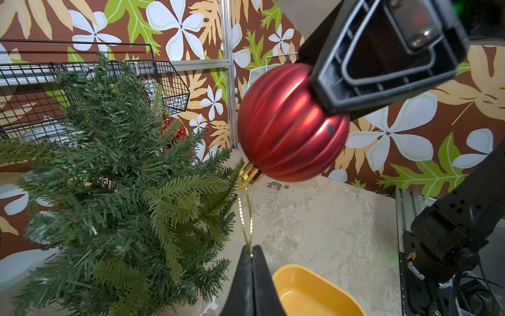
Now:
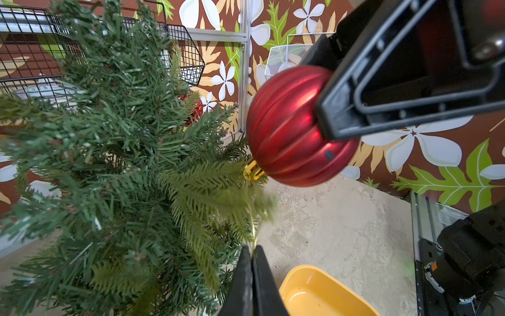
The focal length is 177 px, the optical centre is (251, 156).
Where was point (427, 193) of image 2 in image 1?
[411, 188]
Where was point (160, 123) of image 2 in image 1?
[143, 150]
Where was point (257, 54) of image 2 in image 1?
[240, 76]
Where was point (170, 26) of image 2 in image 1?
[157, 62]
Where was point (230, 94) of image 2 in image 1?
[220, 113]
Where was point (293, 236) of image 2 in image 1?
[283, 241]
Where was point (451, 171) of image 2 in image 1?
[427, 164]
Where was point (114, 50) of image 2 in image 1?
[103, 100]
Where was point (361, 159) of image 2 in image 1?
[346, 162]
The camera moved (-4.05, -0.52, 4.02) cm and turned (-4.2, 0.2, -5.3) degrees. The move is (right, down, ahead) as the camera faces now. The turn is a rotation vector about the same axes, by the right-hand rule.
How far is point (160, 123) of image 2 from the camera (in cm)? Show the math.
In image 1: (143, 150)
Lens distortion: small
Without the rotation = (143, 150) rotated by (4.2, -0.2, 5.3) degrees = (143, 127)
Parallax in x = 143 - 160 = -17 px
Pixels from centre = 143 - 251 = -108 px
Depth = (focal length · move right - pixels from centre · move ahead) / parallax = (177 · (-4.05) - (-108) · 4.02) / (-17) = (-716.85 - (-434.16)) / (-17) = -282.69 / (-17) = 16.6 cm
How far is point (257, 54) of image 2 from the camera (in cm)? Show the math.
In image 1: (240, 76)
Lens distortion: small, but non-square pixels can throw off triangulation
Estimated depth ≈ 75.8 cm
